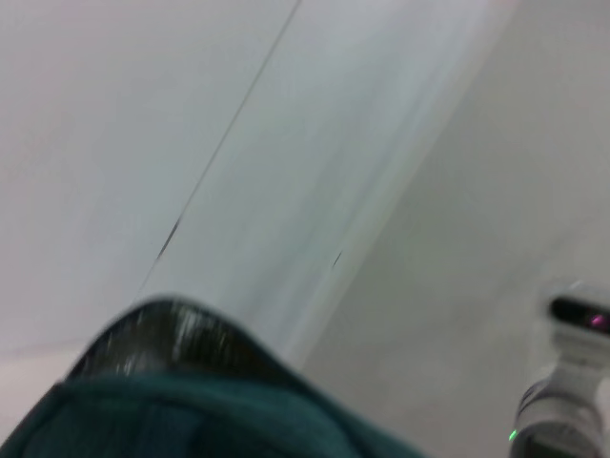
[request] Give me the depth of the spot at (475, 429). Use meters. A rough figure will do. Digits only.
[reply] 1.73
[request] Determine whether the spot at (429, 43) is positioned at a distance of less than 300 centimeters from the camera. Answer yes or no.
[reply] yes
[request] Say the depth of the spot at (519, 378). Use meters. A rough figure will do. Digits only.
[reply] 1.70
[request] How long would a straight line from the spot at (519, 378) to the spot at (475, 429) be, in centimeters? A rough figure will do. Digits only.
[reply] 20
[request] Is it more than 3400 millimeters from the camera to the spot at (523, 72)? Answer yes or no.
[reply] no
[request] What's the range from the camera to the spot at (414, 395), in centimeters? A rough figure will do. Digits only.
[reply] 178
